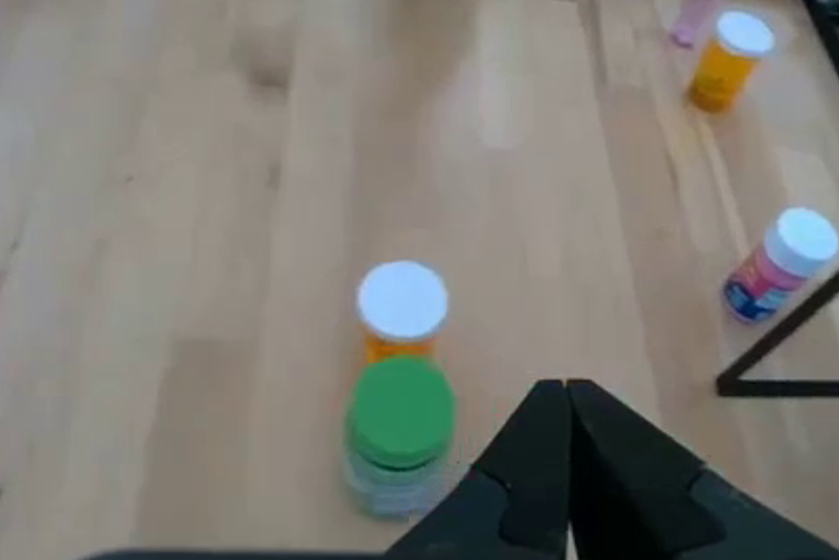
After turning this image 90 degrees to the right, is the orange bottle near (726, 59) in the top or bottom half?

Bottom

Turning the image 90 degrees counterclockwise, in which half would the pink bottle near (777, 269) land, top or bottom?

Top

Treated as a south-up map, would the orange bottle near (726, 59) lie to the south of the pink bottle near (777, 269)?

Yes

